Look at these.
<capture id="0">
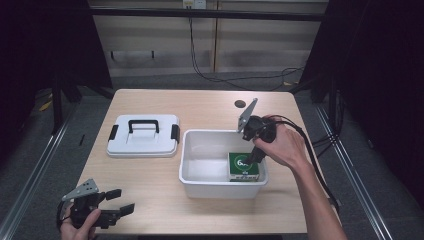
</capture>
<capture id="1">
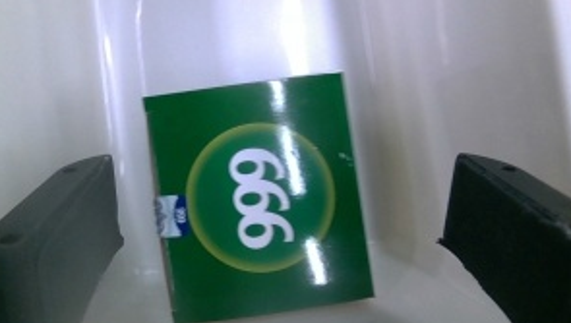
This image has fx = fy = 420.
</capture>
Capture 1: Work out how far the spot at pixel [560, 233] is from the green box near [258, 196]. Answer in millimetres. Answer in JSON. {"result_mm": 96}
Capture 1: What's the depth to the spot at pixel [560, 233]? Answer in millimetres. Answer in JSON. {"result_mm": 73}
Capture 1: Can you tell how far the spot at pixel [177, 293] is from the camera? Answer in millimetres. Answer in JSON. {"result_mm": 150}
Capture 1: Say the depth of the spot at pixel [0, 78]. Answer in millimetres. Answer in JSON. {"result_mm": 138}
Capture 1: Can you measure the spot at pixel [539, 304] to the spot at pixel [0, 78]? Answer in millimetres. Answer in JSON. {"result_mm": 165}
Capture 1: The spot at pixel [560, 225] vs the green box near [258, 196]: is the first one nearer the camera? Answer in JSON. {"result": true}
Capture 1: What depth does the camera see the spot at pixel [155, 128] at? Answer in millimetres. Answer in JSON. {"result_mm": 150}
